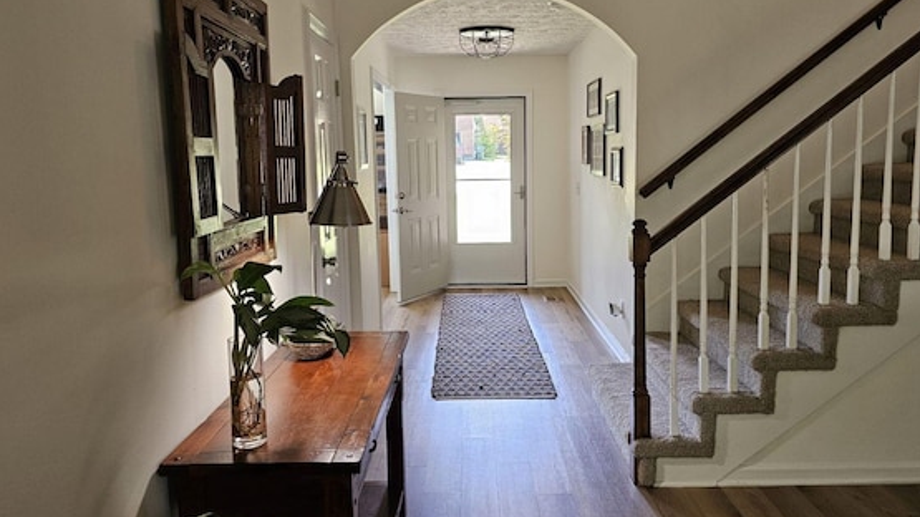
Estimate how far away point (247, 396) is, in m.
1.699
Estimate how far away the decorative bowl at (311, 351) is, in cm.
240.2
